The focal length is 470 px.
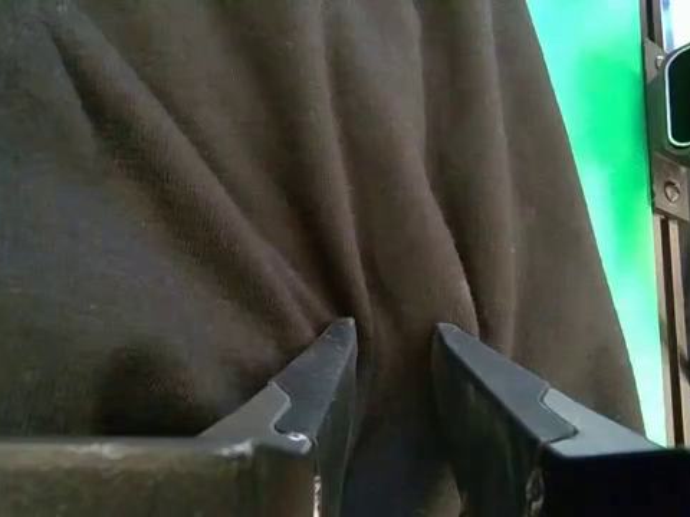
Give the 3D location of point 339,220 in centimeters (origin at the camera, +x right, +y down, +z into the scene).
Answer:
(-0.1, -0.9, 10.6)

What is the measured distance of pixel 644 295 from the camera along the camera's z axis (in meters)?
0.176

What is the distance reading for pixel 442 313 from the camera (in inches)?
4.36

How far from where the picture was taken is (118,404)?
3.19 inches

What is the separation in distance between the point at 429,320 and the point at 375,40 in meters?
0.074

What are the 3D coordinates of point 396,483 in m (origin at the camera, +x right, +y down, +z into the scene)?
(0.011, 0.051, 0.104)

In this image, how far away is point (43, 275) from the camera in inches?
3.09

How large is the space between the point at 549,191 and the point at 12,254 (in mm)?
138

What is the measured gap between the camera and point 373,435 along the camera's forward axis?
0.340ft

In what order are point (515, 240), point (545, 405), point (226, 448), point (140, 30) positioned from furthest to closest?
1. point (515, 240)
2. point (140, 30)
3. point (545, 405)
4. point (226, 448)

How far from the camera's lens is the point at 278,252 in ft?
0.338

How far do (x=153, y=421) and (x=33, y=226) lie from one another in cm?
4.1

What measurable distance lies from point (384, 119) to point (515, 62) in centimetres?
6.2

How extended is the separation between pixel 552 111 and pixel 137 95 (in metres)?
0.123

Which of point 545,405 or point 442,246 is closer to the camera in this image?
point 545,405

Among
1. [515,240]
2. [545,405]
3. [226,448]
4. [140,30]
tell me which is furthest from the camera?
[515,240]

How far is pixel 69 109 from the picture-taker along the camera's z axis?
0.283ft

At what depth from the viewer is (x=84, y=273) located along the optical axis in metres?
0.082

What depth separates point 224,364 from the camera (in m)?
0.091

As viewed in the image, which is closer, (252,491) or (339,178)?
(252,491)

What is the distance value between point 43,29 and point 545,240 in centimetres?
13.4

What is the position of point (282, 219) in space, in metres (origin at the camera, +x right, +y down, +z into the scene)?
(-0.014, -0.009, 0.105)

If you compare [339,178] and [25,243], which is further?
[339,178]
